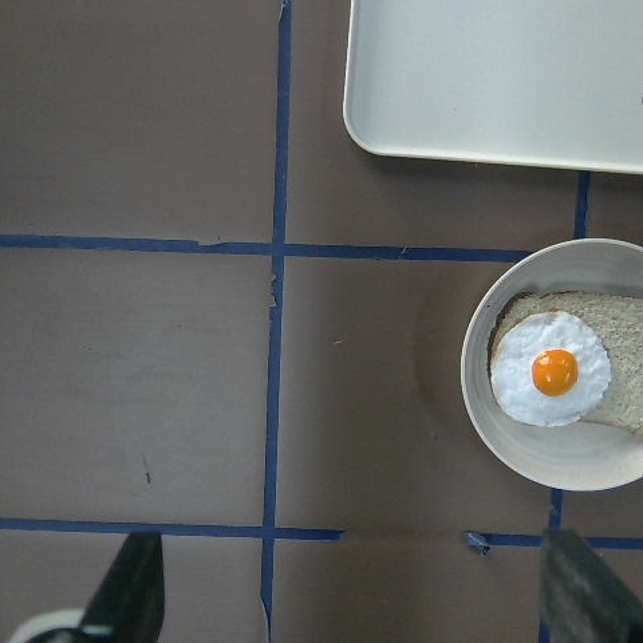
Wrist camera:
The horizontal and vertical correction to target the bread at x=635, y=328 is 25.1 cm to the right and 1.9 cm up.
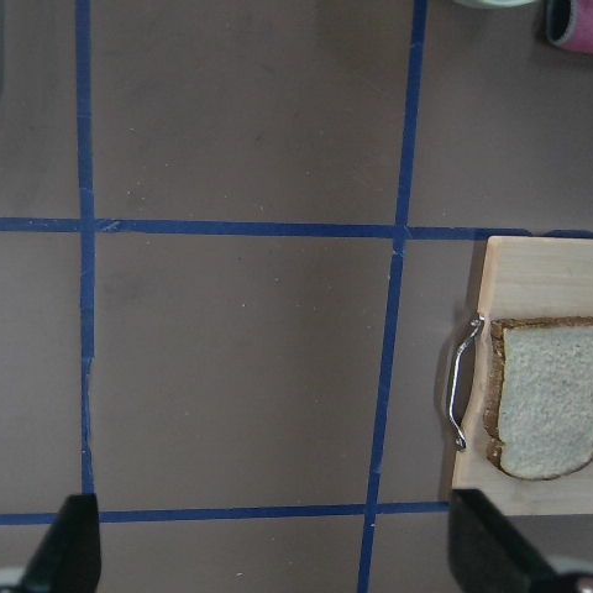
The horizontal and vertical correction to target the wooden cutting board at x=534, y=277 is 22.8 cm to the right and 4.6 cm up.
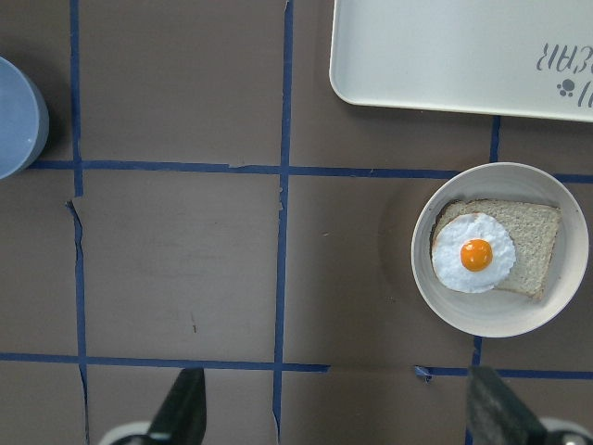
The horizontal and vertical correction to target the bread at x=532, y=224 is 25.1 cm to the right and 2.2 cm up.
